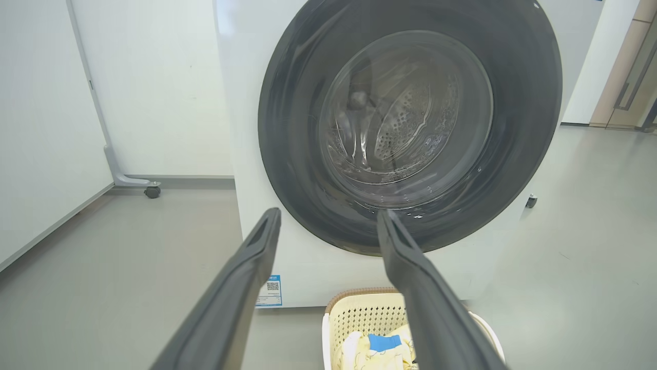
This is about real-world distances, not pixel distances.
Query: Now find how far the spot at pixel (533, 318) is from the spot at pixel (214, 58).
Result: 47.9 inches
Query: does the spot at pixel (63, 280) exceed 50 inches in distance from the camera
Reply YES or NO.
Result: NO
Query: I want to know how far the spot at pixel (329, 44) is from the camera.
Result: 13.1 inches
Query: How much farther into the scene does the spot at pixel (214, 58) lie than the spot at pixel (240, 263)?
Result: 30.6 inches
